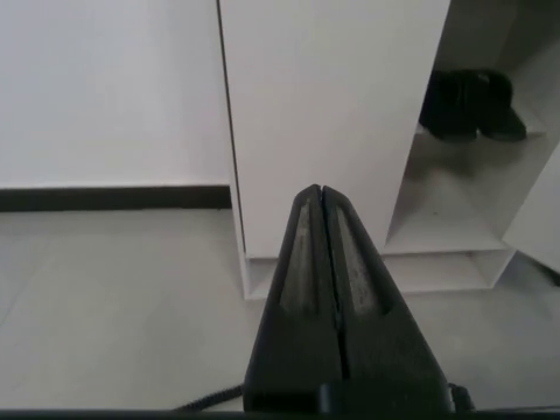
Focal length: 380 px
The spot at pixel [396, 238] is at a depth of 727 millimeters.
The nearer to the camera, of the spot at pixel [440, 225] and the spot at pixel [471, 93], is the spot at pixel [471, 93].
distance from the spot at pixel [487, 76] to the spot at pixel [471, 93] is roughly 46 millimeters
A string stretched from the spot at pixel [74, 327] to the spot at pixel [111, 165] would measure 352 millimeters.
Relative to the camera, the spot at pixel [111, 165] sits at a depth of 862 millimeters.
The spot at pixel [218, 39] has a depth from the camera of 443 millimeters.
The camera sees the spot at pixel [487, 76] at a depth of 649 millimeters.
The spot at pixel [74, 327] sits 725 millimeters from the camera.
